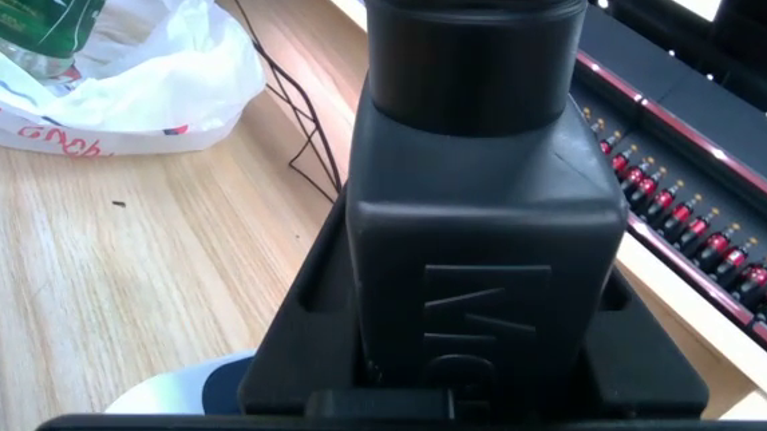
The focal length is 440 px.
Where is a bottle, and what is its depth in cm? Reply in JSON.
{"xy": [672, 226], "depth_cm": 178.6}
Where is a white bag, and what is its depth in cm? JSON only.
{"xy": [163, 90], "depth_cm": 23.2}
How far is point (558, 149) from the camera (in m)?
0.06
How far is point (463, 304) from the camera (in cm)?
6.3
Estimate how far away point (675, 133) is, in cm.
185.2
